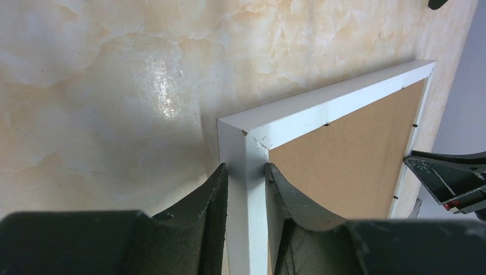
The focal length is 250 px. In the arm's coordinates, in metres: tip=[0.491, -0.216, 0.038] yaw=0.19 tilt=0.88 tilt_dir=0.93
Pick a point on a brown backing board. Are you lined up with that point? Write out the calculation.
Brown backing board: pixel (340, 162)
Going straight down, the gripper lands at: (247, 169)
Error right in the image ≈ 0.126 m
Error up in the image ≈ -0.034 m (as if seen from straight overhead; perspective puts the point's pixel above the landing spot)
Image right, in the arm's axes = (cos(yaw), sin(yaw)) = (cos(0.19), sin(0.19)) = (0.982, 0.189)
Image up, in the arm's axes = (-sin(yaw), cos(yaw)) = (-0.189, 0.982)
Move = error right · image right + error up · image up = 0.126 · (0.982, 0.189) + (-0.034) · (-0.189, 0.982) = (0.130, -0.010) m
Goal = tip + move = (0.491, -0.216) + (0.130, -0.010) = (0.621, -0.226) m
Length of the move = √(0.130² + (-0.010)²) = 0.130 m
Lined up (within 0.02 m)? 0.130 ≥ 0.02, so no
